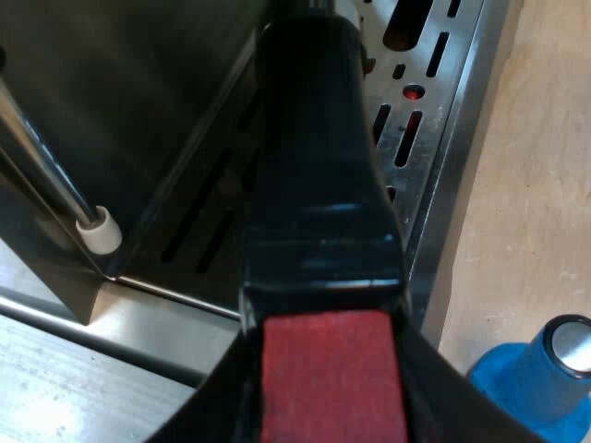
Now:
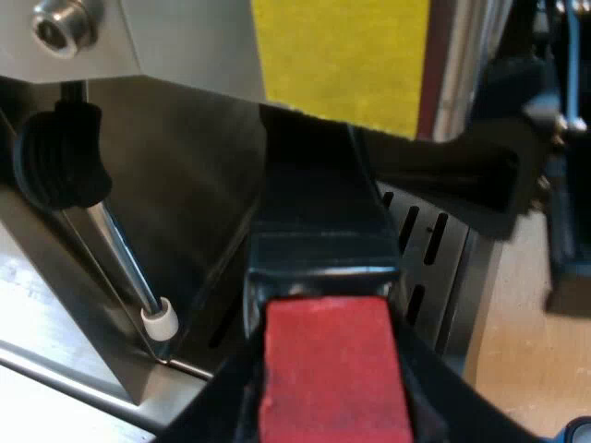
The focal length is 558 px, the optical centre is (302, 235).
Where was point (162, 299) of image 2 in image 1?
[98, 207]
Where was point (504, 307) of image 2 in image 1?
[484, 213]
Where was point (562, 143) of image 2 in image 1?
out of view
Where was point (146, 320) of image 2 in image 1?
[82, 231]
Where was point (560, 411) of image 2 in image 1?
[542, 316]
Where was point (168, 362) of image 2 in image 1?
[117, 278]
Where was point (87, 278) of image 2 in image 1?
[1, 181]
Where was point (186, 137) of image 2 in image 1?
[113, 19]
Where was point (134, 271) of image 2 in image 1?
[57, 174]
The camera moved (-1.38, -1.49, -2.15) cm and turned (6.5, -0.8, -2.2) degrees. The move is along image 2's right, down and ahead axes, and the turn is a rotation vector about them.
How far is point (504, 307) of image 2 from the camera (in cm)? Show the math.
Same point in image 1: (484, 213)
Lens distortion: small
Without the rotation = (484, 213) rotated by (-6.5, 0.8, 2.2) degrees = (493, 284)
Shift in y = 284 - 307 = -23 px
Pixels from centre = 284 - 235 = 49 px
Depth = (focal length · move down - pixels from centre · move ahead) / shift = (558 · (-1.49) - 49 · (-2.15)) / (-23) = (-831.42 - (-105.35)) / (-23) = -726.07 / (-23) = 31.6 cm
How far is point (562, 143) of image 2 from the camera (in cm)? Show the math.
Same point in image 1: out of view, so can't triangulate
Estimated depth ≈ 14.6 cm
